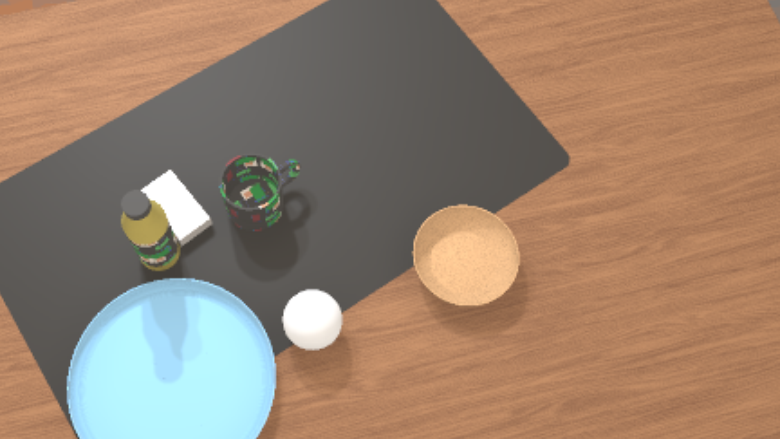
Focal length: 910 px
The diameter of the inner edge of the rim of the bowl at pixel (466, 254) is 0.122 meters.
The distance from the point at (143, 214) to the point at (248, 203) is 0.191 meters.
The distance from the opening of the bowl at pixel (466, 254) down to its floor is 0.027 meters.
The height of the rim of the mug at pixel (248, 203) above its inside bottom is 0.066 meters.
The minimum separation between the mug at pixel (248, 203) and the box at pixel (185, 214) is 0.022 meters.
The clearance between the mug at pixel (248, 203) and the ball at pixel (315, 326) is 0.102 meters.
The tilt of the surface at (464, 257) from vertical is 90 deg.
